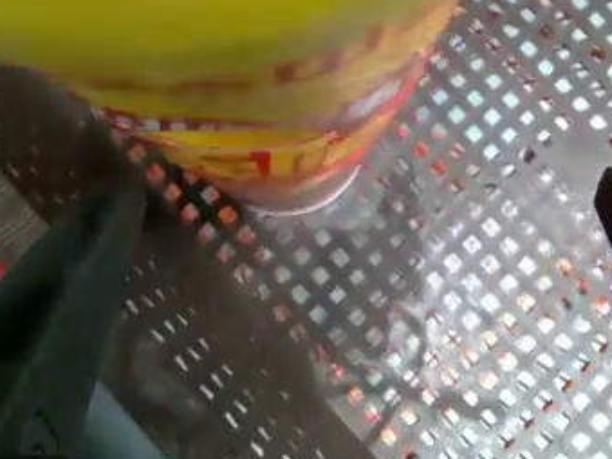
What is the Euclidean distance between the spot at (0, 373) and the spot at (504, 176), in m? A rough figure will do. -> Around 0.22 m, point to point.
Find the depth of the spot at (540, 15). Measure in m. A rough figure will do. -> Looks like 0.26 m.
how far away is the spot at (0, 373) from the camera in this shot
Measure in m. A rough figure will do. -> Maybe 0.08 m.
What's the depth of the spot at (504, 176) in this frame, in m? A rough figure will do. -> The camera is 0.26 m from the spot at (504, 176).
Work out how far the spot at (591, 85) is from the camera's viewpoint. Measure in m. A rough figure will do. -> 0.26 m from the camera.
How far do you reckon the spot at (591, 85) is from the spot at (461, 91), in m? A rough figure will do. -> 0.06 m
